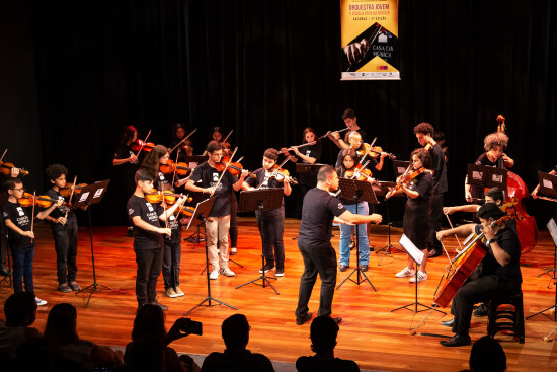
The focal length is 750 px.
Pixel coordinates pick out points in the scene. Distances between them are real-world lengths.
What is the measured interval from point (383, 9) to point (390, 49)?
0.65 m

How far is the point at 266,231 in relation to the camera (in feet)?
30.4

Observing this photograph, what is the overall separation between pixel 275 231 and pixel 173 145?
14.9ft

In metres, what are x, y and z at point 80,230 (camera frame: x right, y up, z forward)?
(-3.30, -0.76, 13.16)

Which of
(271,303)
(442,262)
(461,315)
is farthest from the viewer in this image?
(442,262)

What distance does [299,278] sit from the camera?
9408 millimetres

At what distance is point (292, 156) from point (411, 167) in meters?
3.88

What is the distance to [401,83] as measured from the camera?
12.5m

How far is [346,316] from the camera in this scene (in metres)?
7.77

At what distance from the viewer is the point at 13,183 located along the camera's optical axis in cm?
847

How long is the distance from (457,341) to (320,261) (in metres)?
1.47

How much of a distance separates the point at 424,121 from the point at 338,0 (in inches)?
98.0

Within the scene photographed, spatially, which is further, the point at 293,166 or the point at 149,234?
the point at 293,166

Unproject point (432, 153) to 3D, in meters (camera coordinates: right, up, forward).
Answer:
(2.02, 0.43, 9.73)

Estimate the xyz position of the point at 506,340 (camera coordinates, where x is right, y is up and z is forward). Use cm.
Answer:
(212, -144, 682)

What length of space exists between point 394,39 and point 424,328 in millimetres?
6476

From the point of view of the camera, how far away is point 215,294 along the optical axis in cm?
879

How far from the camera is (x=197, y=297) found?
866 centimetres

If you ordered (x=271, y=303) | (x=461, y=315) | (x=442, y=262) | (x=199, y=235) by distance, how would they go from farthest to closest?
(x=199, y=235)
(x=442, y=262)
(x=271, y=303)
(x=461, y=315)

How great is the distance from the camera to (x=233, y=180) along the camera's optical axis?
975cm

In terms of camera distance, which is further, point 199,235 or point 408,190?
point 199,235

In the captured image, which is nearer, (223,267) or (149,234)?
(149,234)

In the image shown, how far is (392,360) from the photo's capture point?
6.47 metres
